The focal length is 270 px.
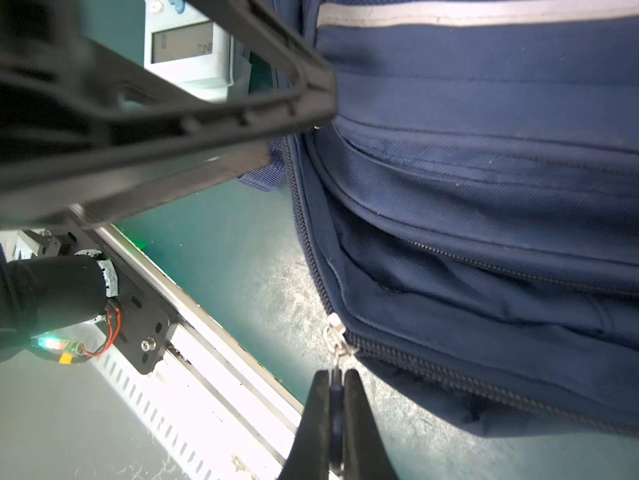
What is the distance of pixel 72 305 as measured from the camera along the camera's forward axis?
240mm

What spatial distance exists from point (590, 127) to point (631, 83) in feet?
0.070

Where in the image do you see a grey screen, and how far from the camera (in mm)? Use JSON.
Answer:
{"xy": [188, 45], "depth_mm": 205}

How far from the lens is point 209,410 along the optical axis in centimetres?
25.9

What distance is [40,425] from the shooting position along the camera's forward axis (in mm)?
359

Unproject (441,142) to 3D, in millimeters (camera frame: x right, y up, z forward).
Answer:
(54, 41, 116)

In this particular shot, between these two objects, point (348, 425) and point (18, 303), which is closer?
point (348, 425)

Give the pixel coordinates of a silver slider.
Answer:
(334, 333)

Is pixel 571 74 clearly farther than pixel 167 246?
No

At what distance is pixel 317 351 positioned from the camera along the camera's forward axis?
220 mm

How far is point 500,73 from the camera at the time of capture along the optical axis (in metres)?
0.109

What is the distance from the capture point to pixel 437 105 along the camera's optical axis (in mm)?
118

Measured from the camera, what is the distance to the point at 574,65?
10.0 centimetres

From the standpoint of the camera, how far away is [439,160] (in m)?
0.119

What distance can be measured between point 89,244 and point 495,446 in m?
0.372

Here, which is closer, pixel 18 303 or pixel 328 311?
pixel 328 311

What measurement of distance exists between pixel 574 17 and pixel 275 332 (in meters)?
0.246

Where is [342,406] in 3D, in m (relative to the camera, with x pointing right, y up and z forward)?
(0.007, -0.046, 0.080)

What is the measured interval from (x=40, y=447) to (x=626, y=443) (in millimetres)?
587
